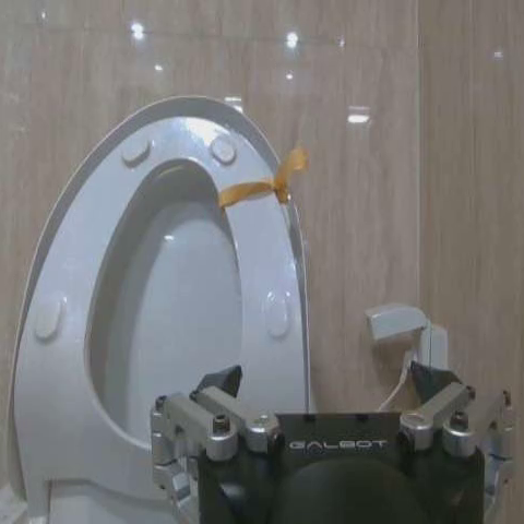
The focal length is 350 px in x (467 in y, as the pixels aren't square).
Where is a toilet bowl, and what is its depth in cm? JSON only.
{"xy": [159, 288], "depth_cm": 54.0}
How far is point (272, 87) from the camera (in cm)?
84.1
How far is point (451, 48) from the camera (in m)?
0.75
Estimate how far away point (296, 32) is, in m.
0.86
